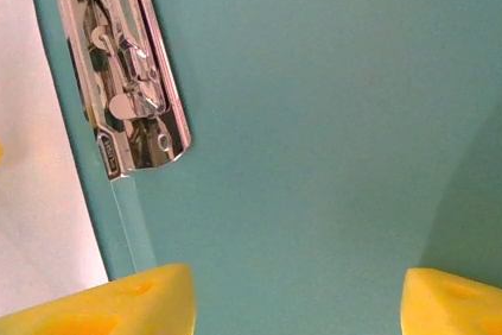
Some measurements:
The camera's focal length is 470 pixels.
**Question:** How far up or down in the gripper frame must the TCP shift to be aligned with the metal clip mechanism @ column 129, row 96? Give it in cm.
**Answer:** Offset is 1.8 cm up.

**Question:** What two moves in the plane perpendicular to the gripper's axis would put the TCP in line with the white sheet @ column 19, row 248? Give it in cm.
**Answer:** It's 13.4 cm left and 8.1 cm down in the gripper's frame.

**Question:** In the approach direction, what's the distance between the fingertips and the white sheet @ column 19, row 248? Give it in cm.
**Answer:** Still 10.2 cm.

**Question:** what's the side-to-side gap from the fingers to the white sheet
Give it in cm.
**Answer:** Maybe 13.4 cm left.

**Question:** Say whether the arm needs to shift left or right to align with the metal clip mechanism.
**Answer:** Left for the metal clip mechanism.

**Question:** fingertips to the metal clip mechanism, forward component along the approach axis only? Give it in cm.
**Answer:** Close to 5.6 cm.

